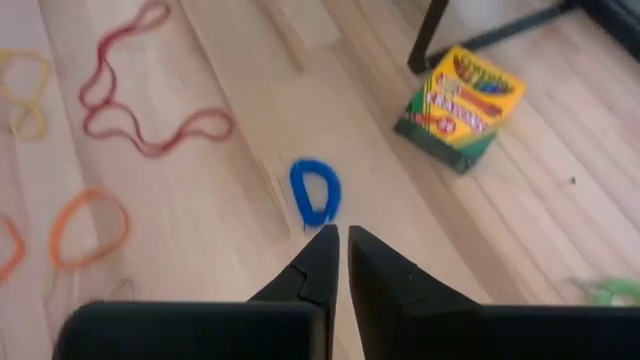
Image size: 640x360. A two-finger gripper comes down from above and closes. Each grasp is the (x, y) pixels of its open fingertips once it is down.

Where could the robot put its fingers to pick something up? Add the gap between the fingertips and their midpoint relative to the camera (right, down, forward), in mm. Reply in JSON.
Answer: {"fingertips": [[405, 97], [486, 161]], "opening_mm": 90, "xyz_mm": [112, -47, 285]}

